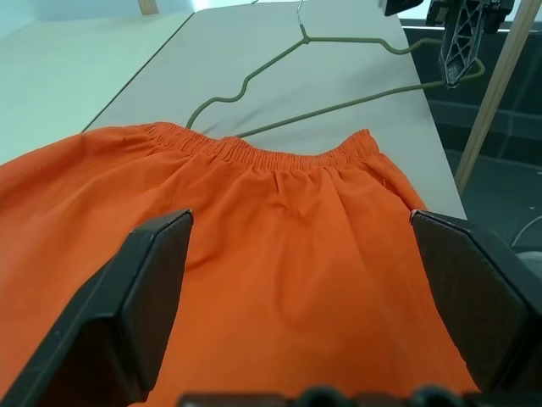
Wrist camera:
[request] How far back from the lens is pixel (334,170)?
Options: 26 cm | 7 cm | 11 cm | 17 cm
[reply] 26 cm
[request] Okay, pixel (46,339) versus pixel (276,340): which one's closer to the camera?
Options: pixel (46,339) | pixel (276,340)
[reply] pixel (46,339)
[request] Quick one: depth of pixel (115,387)?
Options: 6 cm | 13 cm
[reply] 6 cm
[request] Between pixel (407,357) and pixel (115,387), what's the distance?
Options: 9 cm | 14 cm
[reply] 14 cm
[request] Can you tell how far pixel (41,319) is from the camera?
Options: 12 cm | 19 cm
[reply] 19 cm
[request] Estimate the distance between the camera and pixel (152,181).
Options: 55 cm | 27 cm | 13 cm
[reply] 27 cm
